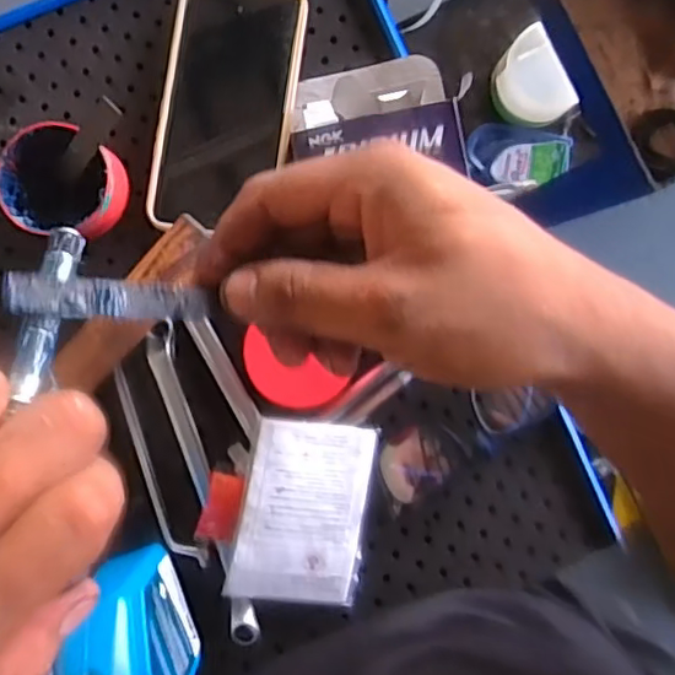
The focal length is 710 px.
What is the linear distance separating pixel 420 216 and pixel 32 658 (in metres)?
0.17

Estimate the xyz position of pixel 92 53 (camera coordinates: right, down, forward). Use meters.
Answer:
(-0.162, -0.187, 0.448)

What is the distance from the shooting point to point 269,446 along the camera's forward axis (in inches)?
17.11

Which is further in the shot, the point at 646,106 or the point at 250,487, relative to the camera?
the point at 646,106

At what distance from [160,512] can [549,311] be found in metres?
0.32

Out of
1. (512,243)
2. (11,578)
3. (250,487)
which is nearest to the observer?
(11,578)

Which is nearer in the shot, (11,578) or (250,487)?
(11,578)

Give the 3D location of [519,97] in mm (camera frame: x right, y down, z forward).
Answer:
(336, -441, 1264)

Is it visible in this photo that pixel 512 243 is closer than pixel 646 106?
Yes

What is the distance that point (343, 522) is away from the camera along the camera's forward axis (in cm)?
45.4

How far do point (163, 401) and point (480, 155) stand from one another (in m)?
1.08

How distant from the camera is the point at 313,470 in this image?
44.3 centimetres

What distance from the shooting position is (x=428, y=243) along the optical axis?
0.21 metres

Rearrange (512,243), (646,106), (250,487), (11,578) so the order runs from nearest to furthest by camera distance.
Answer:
(11,578)
(512,243)
(250,487)
(646,106)

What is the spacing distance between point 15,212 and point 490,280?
1.023 feet

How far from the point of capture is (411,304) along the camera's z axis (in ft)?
0.70

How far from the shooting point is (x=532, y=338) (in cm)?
21.6

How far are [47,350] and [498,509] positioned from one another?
32.9cm

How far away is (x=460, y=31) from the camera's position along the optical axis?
1.41 meters

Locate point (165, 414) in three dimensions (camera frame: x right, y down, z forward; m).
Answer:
(-0.106, 0.046, 0.443)

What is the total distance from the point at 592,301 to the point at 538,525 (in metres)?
0.28

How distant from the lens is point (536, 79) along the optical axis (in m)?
1.23

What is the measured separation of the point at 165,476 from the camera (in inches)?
17.72
